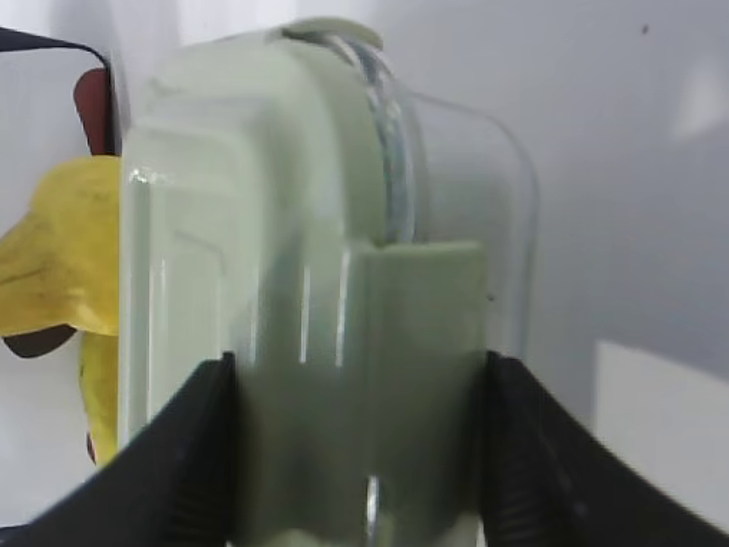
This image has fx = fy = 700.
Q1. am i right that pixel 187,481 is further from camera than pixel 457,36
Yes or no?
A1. No

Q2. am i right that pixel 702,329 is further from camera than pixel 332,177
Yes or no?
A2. Yes

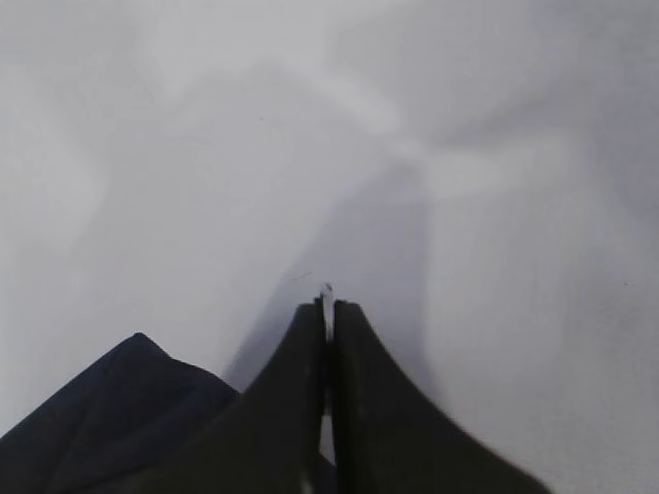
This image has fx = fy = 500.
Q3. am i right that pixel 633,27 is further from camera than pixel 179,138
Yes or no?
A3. No

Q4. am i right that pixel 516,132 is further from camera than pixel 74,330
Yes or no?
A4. No

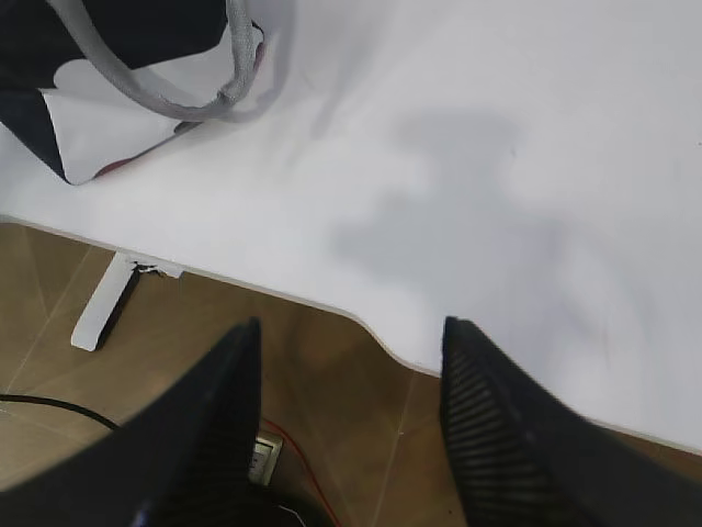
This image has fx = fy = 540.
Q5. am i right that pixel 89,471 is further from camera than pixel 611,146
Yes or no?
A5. No

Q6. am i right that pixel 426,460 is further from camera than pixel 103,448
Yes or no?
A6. Yes

